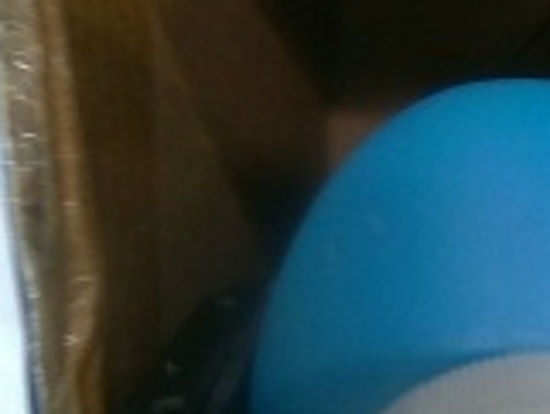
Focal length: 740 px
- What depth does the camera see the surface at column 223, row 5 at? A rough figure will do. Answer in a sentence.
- The distance between the lens and the surface at column 223, row 5 is 0.13 metres.
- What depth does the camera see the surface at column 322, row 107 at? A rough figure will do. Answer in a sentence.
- The distance between the lens and the surface at column 322, row 107 is 0.22 metres.
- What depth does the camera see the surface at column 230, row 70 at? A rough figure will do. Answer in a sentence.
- The distance between the lens and the surface at column 230, row 70 is 0.13 metres.
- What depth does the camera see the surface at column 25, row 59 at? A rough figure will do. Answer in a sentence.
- The distance between the lens and the surface at column 25, row 59 is 0.08 metres.
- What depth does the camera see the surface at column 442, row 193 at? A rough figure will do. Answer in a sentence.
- The distance between the lens and the surface at column 442, row 193 is 0.07 metres.
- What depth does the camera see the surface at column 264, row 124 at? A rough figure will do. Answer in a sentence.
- The distance between the lens and the surface at column 264, row 124 is 0.15 metres.
